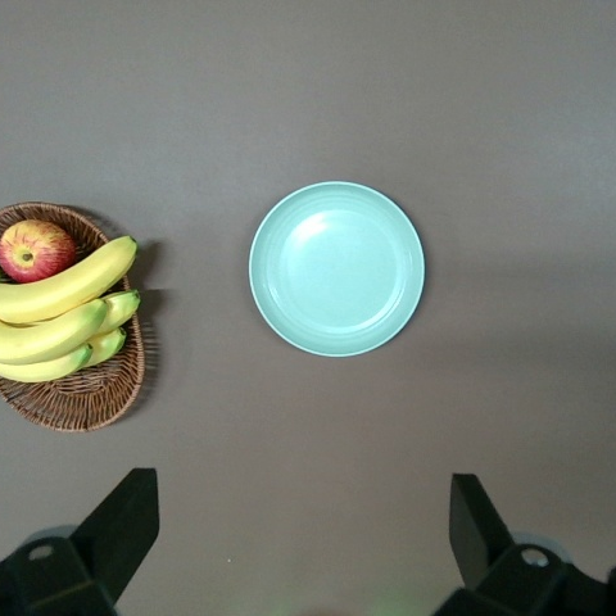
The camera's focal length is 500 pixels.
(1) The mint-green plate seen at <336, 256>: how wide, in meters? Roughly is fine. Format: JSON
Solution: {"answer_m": 0.20}
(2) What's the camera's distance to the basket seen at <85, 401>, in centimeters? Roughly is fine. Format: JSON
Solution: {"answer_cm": 63}
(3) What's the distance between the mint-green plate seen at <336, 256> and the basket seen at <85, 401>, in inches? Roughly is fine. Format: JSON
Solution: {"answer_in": 14}
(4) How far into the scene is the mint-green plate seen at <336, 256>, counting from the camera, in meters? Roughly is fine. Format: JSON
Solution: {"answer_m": 0.58}
